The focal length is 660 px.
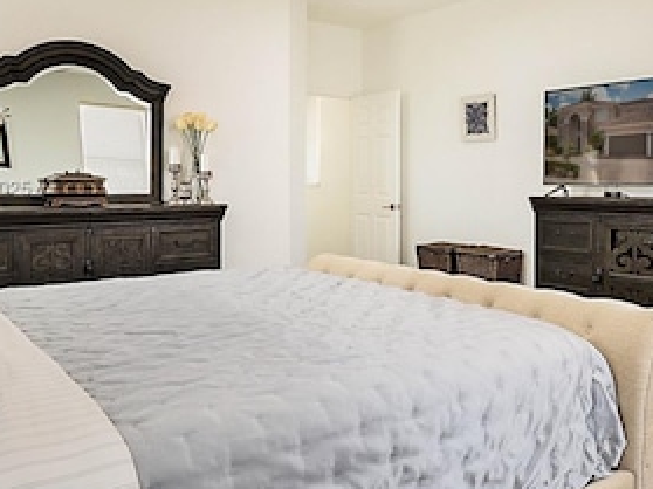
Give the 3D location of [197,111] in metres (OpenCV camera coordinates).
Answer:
(-0.88, -0.99, 5.08)

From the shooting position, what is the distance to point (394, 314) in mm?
2121

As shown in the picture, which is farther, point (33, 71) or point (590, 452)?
point (33, 71)

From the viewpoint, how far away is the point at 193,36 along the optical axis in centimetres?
501

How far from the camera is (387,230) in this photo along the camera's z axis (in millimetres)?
6535

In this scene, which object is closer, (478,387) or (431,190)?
(478,387)

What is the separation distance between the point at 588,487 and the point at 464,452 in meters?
0.49

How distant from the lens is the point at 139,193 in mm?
4880

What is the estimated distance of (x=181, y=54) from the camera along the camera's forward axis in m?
4.98

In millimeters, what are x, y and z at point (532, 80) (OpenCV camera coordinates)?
(1650, -1312, 4981)

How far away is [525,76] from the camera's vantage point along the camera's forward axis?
5.03 metres

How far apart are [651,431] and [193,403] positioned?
1.29m

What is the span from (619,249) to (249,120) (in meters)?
2.92

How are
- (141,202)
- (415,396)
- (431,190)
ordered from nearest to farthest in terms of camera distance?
1. (415,396)
2. (141,202)
3. (431,190)

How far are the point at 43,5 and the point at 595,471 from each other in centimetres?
431

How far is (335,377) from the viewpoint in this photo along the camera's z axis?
1485 millimetres

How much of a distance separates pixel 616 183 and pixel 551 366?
10.1 feet

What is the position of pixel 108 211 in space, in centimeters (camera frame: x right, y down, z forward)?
(-125, -22, 441)

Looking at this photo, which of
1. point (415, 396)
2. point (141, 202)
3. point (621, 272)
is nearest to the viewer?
point (415, 396)

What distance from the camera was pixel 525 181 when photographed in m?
5.10

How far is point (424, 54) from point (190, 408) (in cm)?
528

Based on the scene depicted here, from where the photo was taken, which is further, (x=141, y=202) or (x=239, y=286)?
(x=141, y=202)

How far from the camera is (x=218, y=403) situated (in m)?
1.36
